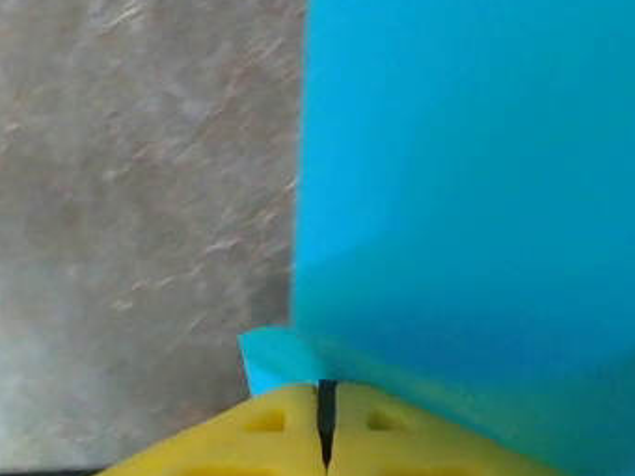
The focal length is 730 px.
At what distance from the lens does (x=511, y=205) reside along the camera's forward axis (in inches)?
3.26

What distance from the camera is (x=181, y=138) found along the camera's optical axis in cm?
14.0

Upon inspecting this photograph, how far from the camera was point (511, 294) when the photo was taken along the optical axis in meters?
0.085

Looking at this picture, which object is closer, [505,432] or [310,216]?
[505,432]

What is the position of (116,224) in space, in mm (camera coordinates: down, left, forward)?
(-3, 46, 168)

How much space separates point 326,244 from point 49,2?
111 millimetres

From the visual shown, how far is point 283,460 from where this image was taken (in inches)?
2.95

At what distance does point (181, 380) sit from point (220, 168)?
0.052 meters

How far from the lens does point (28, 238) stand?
21.3cm

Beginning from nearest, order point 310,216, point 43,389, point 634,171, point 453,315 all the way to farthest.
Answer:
point 634,171 < point 453,315 < point 310,216 < point 43,389

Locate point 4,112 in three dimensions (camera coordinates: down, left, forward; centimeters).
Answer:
(-3.7, 9.1, 21.1)

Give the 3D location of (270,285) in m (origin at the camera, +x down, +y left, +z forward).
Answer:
(0.008, 0.008, 0.128)

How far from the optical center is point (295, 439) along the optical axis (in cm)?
7.9

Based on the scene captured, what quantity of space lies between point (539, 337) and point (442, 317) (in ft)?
0.045

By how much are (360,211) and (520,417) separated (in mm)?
34

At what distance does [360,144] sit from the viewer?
0.101 metres

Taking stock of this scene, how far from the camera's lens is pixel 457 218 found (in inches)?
3.51

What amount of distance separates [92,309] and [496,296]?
0.128 meters

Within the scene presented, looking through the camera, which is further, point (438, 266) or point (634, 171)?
point (438, 266)

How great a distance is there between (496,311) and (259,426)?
30 millimetres

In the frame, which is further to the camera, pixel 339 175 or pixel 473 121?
pixel 339 175

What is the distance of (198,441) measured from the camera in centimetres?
7.9

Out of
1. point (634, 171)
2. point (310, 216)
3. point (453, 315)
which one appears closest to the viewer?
point (634, 171)
